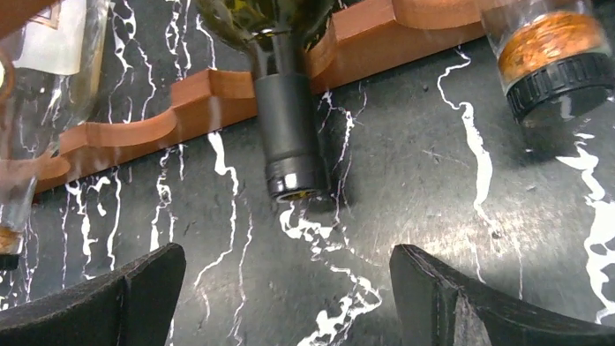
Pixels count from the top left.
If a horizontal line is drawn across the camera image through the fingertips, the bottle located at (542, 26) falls above it.
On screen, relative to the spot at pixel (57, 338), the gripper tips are higher.
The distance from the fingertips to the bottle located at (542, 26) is 114 mm.
